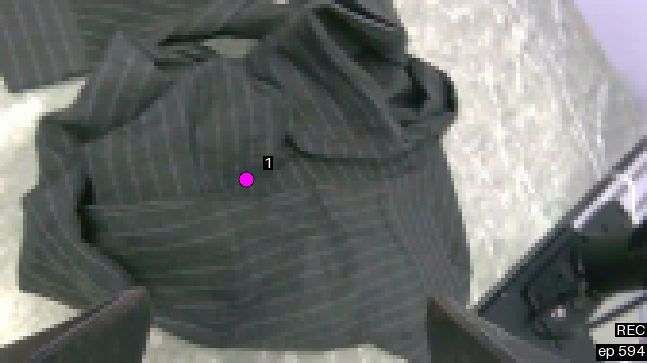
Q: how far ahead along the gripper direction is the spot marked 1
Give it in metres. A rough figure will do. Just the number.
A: 0.17
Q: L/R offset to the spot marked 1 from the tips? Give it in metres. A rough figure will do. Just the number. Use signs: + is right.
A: -0.04
